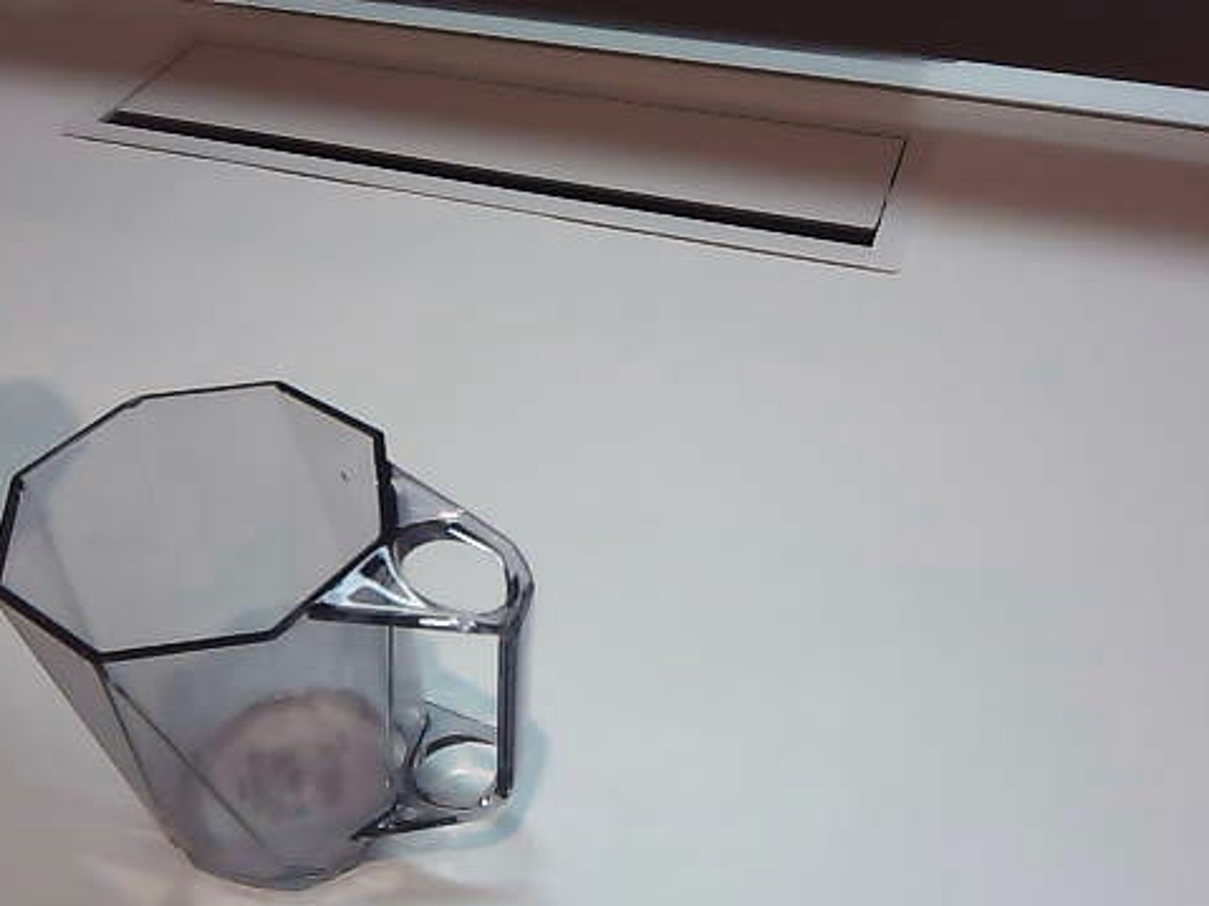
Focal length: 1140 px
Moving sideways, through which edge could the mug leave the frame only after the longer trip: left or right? right
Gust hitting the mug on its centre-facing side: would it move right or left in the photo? left
